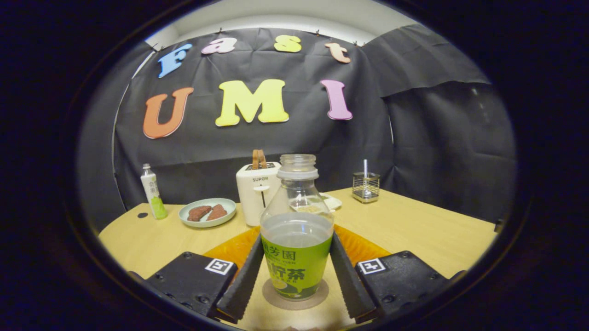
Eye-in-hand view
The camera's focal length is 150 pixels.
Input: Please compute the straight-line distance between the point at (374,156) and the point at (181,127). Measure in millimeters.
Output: roughly 1045 millimeters
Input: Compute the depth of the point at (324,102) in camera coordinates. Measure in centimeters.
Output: roughly 68.9 centimeters
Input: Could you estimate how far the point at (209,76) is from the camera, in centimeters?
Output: roughly 50.6 centimeters
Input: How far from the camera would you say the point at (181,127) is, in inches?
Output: roughly 18.9 inches
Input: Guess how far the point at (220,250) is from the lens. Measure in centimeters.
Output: roughly 8.7 centimeters
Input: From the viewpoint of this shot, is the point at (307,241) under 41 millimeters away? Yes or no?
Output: no
